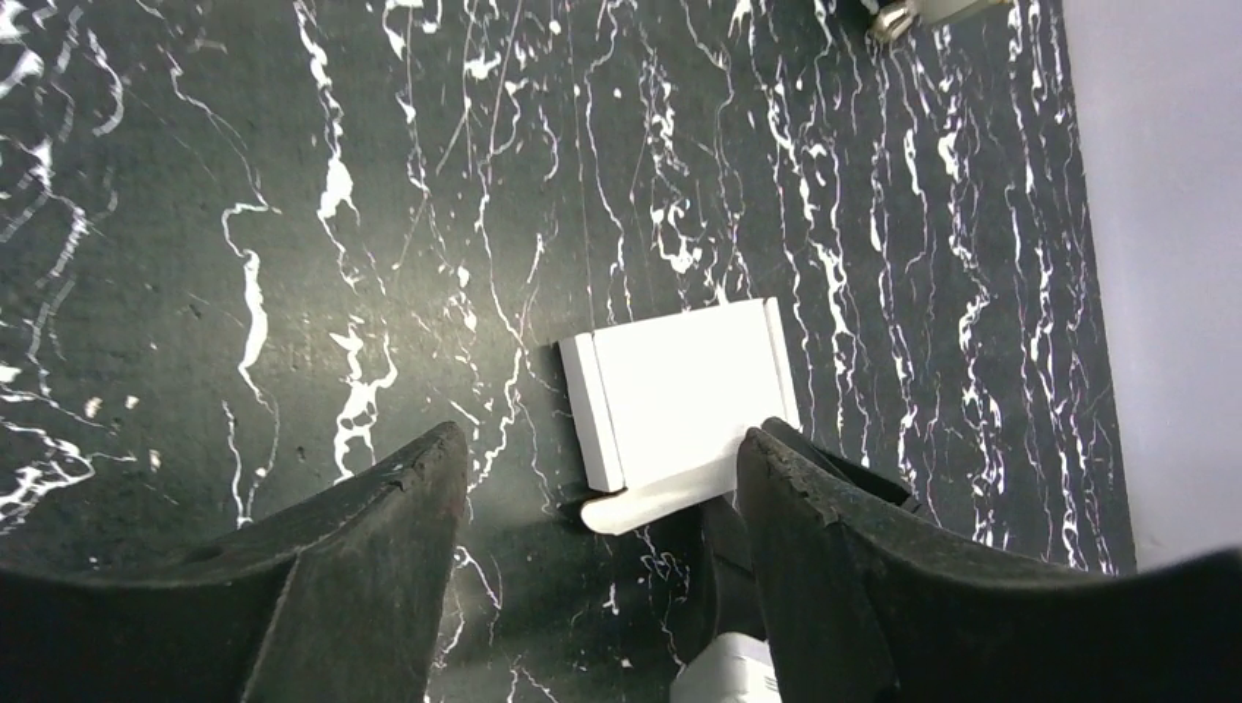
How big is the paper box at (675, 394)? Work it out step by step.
Physical size ≈ 9.8 cm
Edge pixels: (660, 317), (697, 502)
Apparent size = √((697 − 660)² + (502 − 317)²) = 189 px
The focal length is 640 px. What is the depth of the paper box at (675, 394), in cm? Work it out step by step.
Depth = focal length × physical size ÷ apparent size = 640 × 9.8 ÷ 189 = 33.2 cm
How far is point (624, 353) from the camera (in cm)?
32.1
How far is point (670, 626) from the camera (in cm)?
35.1
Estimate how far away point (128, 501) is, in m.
0.236
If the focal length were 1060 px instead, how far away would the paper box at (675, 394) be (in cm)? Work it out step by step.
Depth = focal length × physical size ÷ apparent size = 1060 × 9.8 ÷ 189 = 55.0 cm
